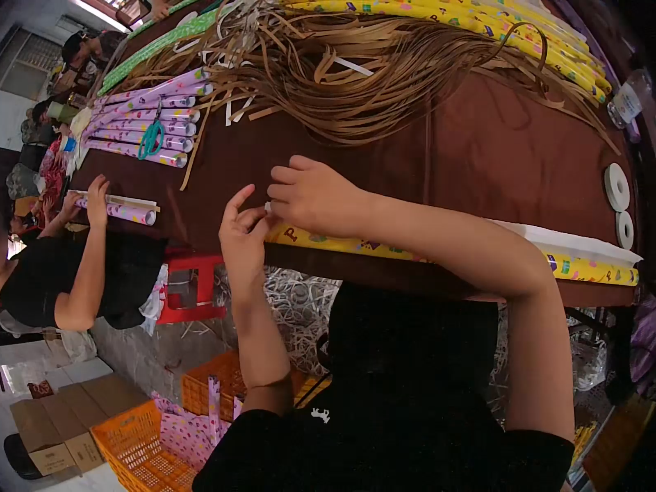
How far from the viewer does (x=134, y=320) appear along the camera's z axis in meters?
0.846

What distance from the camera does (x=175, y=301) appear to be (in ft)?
4.465

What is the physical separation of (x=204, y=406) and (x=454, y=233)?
3.718 feet

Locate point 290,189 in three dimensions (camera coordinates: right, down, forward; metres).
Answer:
(-0.039, -0.059, 0.260)

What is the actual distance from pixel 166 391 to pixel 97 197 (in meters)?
1.686

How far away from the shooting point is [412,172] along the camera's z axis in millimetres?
315

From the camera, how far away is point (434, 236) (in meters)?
0.247

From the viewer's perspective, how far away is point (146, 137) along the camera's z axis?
15.67 inches

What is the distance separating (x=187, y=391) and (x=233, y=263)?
3.213 ft

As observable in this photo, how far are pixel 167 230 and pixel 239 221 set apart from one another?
0.693ft

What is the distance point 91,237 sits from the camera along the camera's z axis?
40.5cm

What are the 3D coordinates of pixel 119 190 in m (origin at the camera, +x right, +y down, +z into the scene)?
(-0.542, -0.148, 0.481)

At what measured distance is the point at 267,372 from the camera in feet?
1.105

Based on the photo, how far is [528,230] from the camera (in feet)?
0.820

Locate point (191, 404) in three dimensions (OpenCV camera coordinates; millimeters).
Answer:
(-586, 709, 827)

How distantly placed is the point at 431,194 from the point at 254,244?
9.26 inches

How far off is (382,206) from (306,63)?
296 millimetres

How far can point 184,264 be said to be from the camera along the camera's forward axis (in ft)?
3.138
